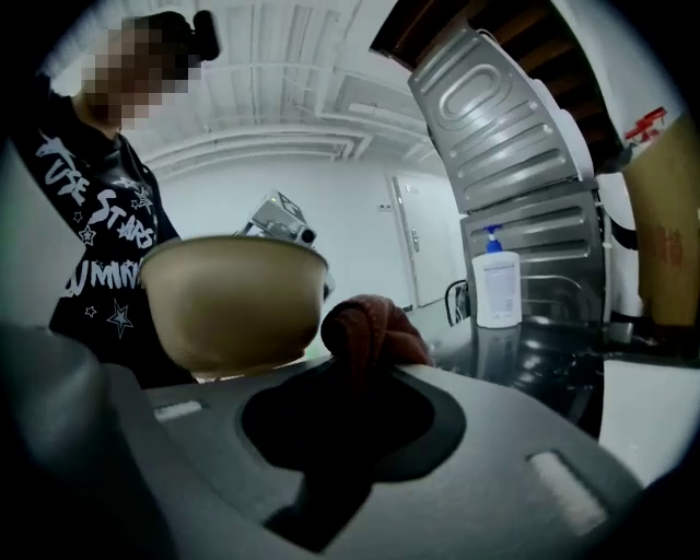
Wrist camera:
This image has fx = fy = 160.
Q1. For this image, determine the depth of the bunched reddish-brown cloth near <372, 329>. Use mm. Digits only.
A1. 93

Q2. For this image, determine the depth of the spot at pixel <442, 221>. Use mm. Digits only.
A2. 2569

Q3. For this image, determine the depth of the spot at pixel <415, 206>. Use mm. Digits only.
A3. 2355

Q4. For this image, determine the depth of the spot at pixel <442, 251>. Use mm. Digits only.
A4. 2534

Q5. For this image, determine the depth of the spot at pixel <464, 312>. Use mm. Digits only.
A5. 1222

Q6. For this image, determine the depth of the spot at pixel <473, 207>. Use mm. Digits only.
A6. 543

